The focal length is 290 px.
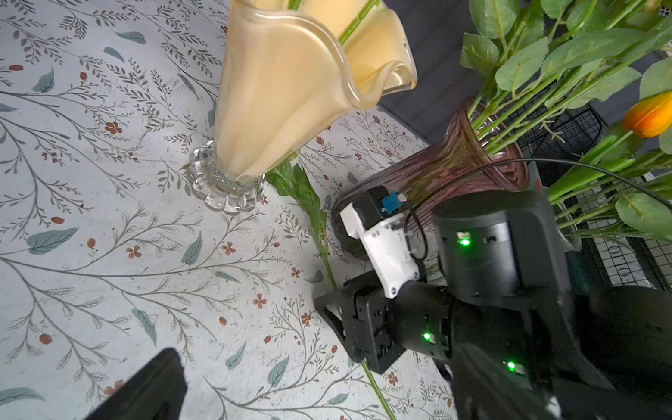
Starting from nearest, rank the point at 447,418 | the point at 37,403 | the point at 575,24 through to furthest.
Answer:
1. the point at 37,403
2. the point at 575,24
3. the point at 447,418

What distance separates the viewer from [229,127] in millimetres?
229

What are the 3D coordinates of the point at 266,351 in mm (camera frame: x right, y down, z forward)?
(-70, 131, 291)

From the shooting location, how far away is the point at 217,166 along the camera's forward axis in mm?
290

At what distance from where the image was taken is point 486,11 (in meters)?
0.259

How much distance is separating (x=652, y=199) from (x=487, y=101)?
205mm

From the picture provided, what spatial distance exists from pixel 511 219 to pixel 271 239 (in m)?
0.245

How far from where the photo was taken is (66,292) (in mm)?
216

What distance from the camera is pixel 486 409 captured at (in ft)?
0.271

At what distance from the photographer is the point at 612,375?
0.515ft

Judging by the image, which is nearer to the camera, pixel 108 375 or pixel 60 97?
pixel 108 375

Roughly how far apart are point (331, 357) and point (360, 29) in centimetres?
30.9

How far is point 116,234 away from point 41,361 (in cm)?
9.7

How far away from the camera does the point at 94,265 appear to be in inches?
9.13

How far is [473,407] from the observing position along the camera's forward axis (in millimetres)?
89

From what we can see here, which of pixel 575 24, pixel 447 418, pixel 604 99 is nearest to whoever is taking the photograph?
pixel 575 24

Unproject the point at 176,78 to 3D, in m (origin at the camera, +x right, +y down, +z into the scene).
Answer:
(-0.203, -0.157, 0.348)

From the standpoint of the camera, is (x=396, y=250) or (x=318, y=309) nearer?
(x=396, y=250)

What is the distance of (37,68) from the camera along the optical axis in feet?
0.850

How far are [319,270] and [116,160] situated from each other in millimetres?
248

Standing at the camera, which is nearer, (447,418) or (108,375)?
(108,375)

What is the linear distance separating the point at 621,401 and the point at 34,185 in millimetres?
409

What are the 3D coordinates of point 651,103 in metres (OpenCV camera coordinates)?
(0.319, -0.103, 0.316)
